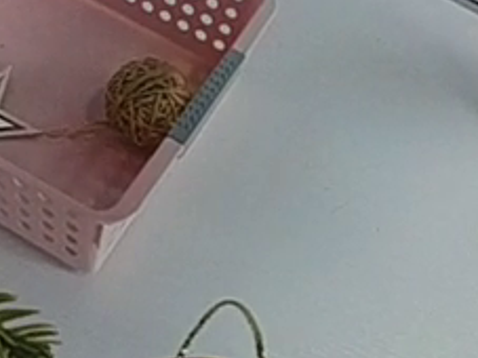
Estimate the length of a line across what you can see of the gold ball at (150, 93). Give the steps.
Actual size ≈ 5.4 cm
Endpoints: (115, 130), (176, 68)
Apparent size = sqrt((176 - 115)^2 + (130 - 68)^2) = 87 px
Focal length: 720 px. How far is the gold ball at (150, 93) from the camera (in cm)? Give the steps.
Distance from the camera = focal length * actual size / apparent size = 720 * 5.4 / 87 = 44.7 cm
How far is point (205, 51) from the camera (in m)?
0.518
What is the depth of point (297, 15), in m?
0.581
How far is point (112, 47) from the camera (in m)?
0.508
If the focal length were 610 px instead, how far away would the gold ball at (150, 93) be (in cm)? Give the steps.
Distance from the camera = focal length * actual size / apparent size = 610 * 5.4 / 87 = 37.9 cm
